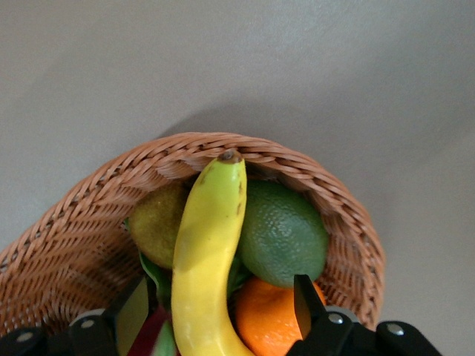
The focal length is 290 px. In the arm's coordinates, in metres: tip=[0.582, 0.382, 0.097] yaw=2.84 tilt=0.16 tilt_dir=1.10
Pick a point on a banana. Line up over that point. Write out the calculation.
Banana: at (213, 214)
Going straight down, the gripper lands at: (221, 278)
Offset right in the picture ≈ -0.003 m
Offset up in the picture ≈ 0.040 m
Picture right, in the arm's axes = (cos(yaw), sin(yaw)) = (cos(2.84), sin(2.84)) = (-0.955, 0.297)
Picture up, in the arm's axes = (-sin(yaw), cos(yaw)) = (-0.297, -0.955)
Move = offset right × picture right + offset up × picture up = -0.003 × (-0.955, 0.297) + 0.040 × (-0.297, -0.955) = (-0.009, -0.039) m
Goal = tip + move = (0.582, 0.382) + (-0.009, -0.039) = (0.573, 0.343) m
Distance to move = √((-0.009)² + (-0.039)²) = 0.040 m
Lined up already (within 0.02 m)? 0.040 ≥ 0.02, so no
